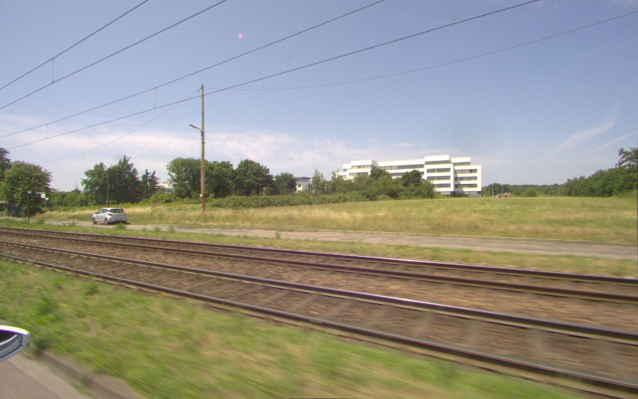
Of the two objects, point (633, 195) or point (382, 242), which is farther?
point (633, 195)

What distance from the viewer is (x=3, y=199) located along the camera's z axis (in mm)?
51334

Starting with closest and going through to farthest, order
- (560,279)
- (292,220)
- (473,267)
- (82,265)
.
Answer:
(560,279) < (473,267) < (82,265) < (292,220)

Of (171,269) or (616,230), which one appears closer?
(171,269)

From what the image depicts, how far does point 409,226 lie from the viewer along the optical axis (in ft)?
57.9

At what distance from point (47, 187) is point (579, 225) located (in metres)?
64.2

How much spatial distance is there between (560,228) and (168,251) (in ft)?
54.4

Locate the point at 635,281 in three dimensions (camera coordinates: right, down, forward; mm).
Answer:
(6396, 1468, 6598)

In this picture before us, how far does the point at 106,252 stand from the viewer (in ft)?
39.0

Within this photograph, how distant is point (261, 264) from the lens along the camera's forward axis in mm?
9364

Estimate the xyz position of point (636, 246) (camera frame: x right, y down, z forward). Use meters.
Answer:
(11.79, 1.48, 12.13)

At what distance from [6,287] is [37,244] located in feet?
35.0

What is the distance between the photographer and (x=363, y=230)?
18.3m

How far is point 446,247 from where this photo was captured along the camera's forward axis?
38.5 ft

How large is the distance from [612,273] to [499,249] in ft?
13.3

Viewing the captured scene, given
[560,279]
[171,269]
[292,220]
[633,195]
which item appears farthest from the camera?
[633,195]

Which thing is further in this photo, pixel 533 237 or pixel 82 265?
pixel 533 237

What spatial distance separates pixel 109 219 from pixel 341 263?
27685mm

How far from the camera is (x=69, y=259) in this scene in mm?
10929

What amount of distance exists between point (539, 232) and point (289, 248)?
36.9ft

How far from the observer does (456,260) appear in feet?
30.3

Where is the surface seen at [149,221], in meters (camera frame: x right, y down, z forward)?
(-15.29, 1.36, 29.41)

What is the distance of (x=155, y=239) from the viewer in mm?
15405
